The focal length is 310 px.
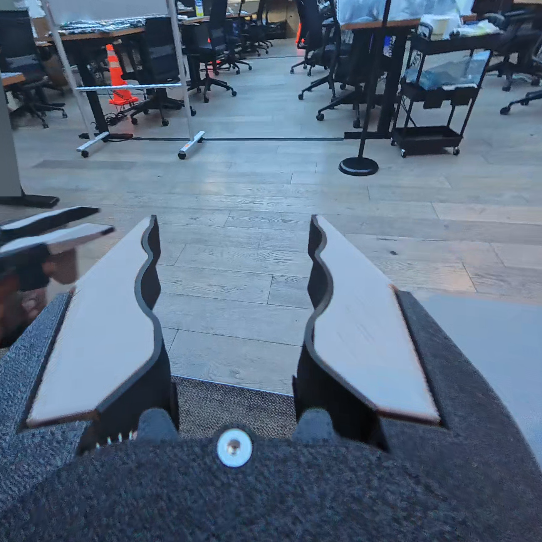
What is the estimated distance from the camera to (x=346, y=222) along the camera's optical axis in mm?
1596

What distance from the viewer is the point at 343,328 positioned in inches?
3.24

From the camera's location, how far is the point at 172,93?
3811 mm

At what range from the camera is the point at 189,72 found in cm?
383.0

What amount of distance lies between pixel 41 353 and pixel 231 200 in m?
1.792

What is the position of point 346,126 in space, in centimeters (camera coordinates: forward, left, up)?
(268.6, -63.5, 126.8)

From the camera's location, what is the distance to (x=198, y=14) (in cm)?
357.2

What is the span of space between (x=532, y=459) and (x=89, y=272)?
11.1 cm

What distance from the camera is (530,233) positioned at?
1512mm

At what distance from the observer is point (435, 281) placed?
1.284 m

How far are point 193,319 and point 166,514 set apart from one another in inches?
44.74

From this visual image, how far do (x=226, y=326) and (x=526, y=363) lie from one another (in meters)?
0.937

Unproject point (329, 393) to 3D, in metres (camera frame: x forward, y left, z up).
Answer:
(0.074, -0.012, -0.027)

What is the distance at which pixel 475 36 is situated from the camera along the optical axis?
169.0 centimetres

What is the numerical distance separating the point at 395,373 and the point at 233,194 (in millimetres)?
1853

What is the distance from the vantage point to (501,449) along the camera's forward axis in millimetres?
63

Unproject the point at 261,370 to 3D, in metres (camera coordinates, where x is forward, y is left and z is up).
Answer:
(0.999, 0.040, -0.305)
